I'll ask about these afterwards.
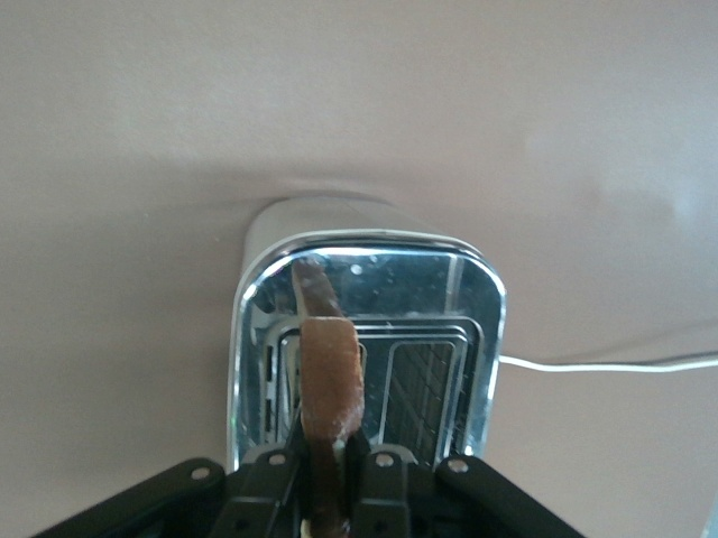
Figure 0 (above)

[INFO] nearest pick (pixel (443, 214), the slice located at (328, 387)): The slice located at (328, 387)
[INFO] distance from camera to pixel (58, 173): 33.6 centimetres
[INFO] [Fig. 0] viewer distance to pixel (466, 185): 41.4 centimetres
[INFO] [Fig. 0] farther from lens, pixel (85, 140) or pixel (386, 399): Pixel (85, 140)
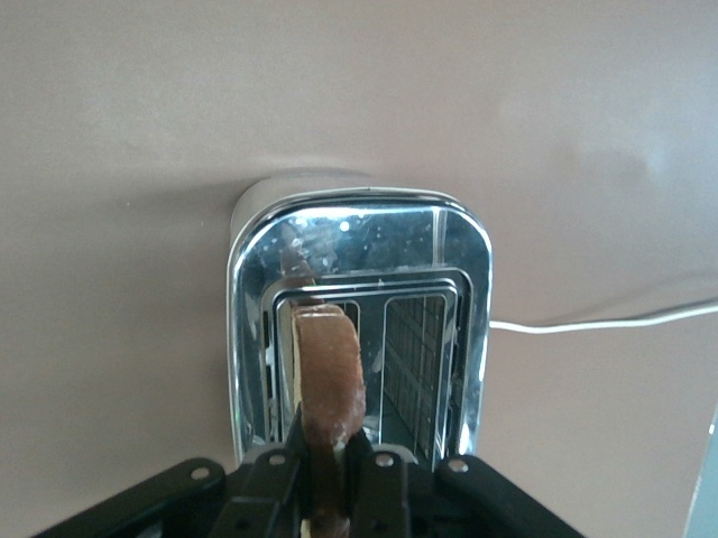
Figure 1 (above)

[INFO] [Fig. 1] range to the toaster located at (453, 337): 26.4 centimetres
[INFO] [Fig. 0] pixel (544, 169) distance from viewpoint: 42.7 centimetres
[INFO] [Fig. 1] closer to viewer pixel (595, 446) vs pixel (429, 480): Pixel (429, 480)
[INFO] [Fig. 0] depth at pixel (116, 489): 42.1 centimetres
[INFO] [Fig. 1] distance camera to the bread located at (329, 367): 12.8 centimetres
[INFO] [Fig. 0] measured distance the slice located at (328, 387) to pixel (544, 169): 37.9 centimetres
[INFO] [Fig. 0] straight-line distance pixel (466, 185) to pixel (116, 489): 45.1 centimetres
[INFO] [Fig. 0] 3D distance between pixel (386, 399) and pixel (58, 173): 30.5 centimetres
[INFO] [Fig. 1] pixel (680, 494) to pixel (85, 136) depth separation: 33.7 centimetres
